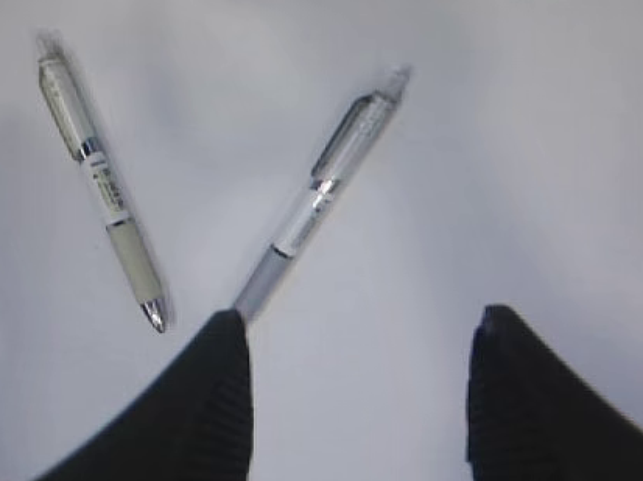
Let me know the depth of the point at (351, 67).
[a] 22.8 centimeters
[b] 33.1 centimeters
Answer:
b
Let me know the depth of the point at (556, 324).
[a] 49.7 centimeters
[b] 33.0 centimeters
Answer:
b
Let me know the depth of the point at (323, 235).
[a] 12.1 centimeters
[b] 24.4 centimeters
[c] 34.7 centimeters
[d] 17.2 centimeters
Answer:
c
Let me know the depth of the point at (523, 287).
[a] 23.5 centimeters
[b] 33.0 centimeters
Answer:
b
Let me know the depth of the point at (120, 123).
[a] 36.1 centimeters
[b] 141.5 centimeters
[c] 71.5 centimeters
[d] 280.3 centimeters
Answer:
a
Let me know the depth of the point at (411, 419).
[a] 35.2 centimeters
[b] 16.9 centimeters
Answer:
a
